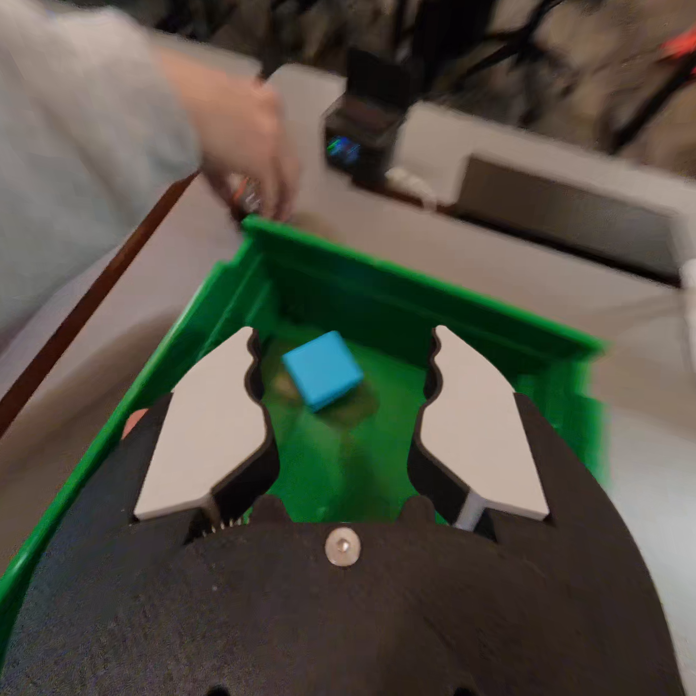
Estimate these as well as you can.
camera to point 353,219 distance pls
Its depth is about 30.7 cm.
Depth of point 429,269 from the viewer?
Estimated at 29.1 cm.
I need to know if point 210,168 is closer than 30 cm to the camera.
yep
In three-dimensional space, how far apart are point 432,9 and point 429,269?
Straight line: 182.8 cm.
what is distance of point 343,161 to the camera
I'd estimate 30.6 cm.
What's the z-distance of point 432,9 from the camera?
Roughly 133.5 cm.
